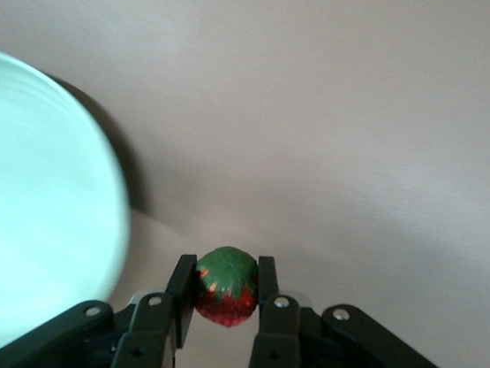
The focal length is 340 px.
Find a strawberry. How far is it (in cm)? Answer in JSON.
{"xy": [226, 287], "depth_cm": 13.3}
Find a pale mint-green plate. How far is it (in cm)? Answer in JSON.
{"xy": [34, 226], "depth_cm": 23.2}
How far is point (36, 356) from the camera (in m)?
0.089
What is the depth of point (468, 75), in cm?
22.5
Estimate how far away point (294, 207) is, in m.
0.235
